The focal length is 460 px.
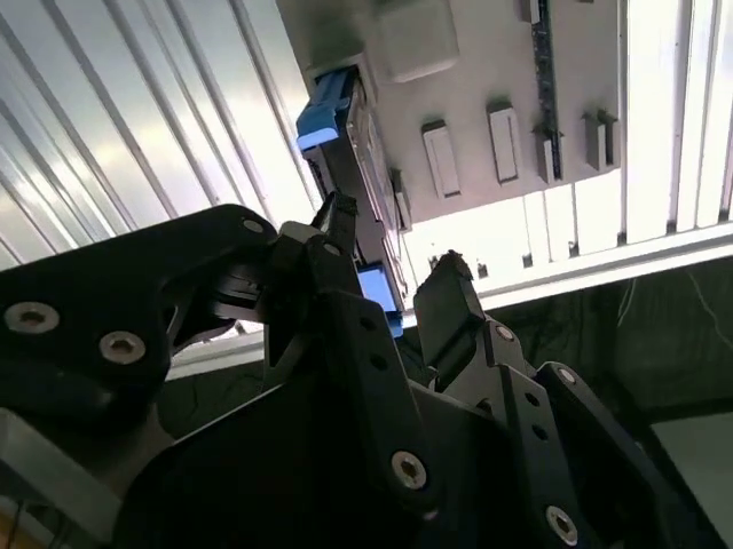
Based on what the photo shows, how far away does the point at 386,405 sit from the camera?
0.234ft

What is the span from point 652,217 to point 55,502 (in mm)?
428

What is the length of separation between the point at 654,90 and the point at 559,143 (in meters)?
0.087

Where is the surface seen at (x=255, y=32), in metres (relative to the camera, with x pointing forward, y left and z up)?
(0.306, 0.074, 0.163)

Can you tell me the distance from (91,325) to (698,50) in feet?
1.290

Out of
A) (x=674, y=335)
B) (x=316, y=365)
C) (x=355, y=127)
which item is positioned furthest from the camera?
(x=674, y=335)

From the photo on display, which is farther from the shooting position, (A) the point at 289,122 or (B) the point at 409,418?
(A) the point at 289,122

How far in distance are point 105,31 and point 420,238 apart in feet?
0.907

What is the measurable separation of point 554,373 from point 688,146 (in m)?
0.327

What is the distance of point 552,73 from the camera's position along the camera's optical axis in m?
0.284

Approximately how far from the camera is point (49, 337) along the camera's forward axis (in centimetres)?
6.1

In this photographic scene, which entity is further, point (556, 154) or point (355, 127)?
point (556, 154)

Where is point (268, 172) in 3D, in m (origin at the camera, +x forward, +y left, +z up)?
(0.361, 0.076, 0.080)

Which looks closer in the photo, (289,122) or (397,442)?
(397,442)

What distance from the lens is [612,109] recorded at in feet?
1.050

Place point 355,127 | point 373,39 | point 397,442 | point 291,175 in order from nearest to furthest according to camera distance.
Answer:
point 397,442 < point 355,127 < point 373,39 < point 291,175

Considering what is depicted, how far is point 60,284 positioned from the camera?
0.224 ft

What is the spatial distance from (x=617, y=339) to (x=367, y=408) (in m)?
1.679

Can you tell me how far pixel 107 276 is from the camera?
7.4cm

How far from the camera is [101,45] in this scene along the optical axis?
312mm

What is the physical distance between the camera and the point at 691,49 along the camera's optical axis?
0.306m

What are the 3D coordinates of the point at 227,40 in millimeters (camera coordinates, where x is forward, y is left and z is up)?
(309, 94, 159)

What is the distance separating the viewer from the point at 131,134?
0.347 meters
